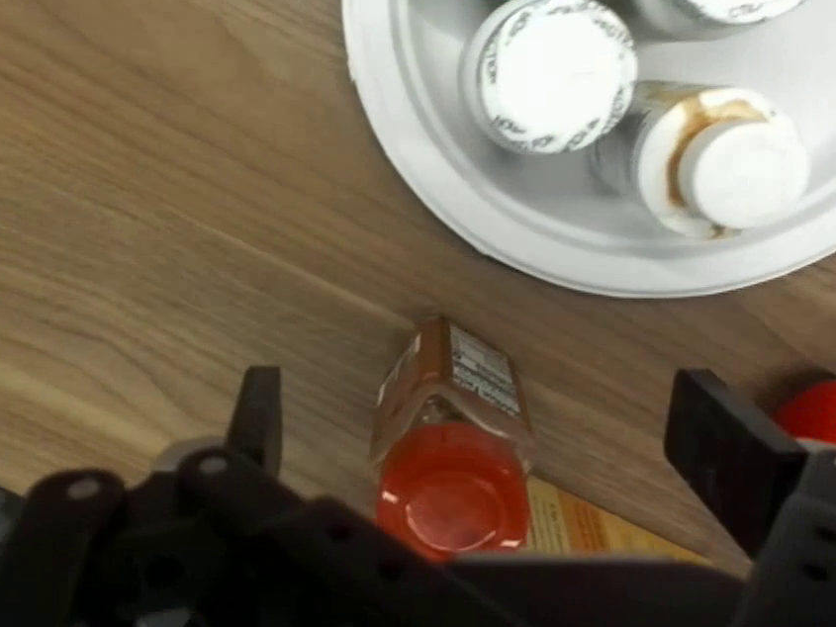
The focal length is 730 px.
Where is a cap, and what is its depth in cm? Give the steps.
Position in the image: (744, 163)
Opposite edges: (744, 121), (744, 228)
Apparent size = 228 - 121 = 107 px
True size ≈ 2.6 cm
Distance = focal length × true size / apparent size = 730 × 2.6 / 107 = 17.7 cm
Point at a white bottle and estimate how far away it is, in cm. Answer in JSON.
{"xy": [704, 153], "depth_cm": 17.6}
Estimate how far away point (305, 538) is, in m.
0.09
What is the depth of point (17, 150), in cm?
29.8
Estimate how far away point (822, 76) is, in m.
0.25
